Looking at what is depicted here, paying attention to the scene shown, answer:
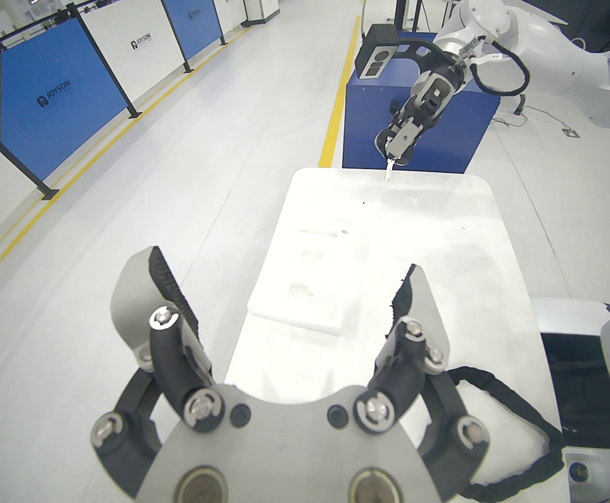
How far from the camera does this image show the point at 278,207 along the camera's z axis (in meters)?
1.54

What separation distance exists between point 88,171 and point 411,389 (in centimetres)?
311.2

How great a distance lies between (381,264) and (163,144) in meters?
2.56

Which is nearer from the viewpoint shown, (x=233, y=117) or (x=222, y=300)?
(x=222, y=300)

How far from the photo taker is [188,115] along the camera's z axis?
2.57m

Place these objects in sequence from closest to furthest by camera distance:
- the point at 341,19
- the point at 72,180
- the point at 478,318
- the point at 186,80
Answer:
1. the point at 478,318
2. the point at 72,180
3. the point at 186,80
4. the point at 341,19

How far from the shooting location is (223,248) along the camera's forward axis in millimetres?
1401

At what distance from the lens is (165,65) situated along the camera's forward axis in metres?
3.11

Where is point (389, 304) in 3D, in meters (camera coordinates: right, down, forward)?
(0.210, 0.106, 0.488)

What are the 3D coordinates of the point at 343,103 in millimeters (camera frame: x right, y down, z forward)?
(525, -1537, 2252)

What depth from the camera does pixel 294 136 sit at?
6.599ft

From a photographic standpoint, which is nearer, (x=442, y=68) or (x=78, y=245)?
(x=442, y=68)

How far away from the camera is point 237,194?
5.463 ft

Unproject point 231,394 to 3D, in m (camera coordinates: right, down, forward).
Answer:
(-0.017, 0.038, 0.062)

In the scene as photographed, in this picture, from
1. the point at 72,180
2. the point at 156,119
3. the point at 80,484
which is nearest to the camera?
the point at 80,484

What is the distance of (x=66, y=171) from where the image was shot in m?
2.23

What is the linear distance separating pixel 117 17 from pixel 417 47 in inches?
150.85

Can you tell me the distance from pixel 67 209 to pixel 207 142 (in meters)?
1.37

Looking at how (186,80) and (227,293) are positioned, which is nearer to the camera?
(227,293)

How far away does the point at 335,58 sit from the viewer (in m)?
2.96

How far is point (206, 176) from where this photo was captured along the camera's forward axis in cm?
184.6

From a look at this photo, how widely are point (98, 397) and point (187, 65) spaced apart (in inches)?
180.56

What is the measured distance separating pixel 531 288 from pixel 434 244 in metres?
1.00
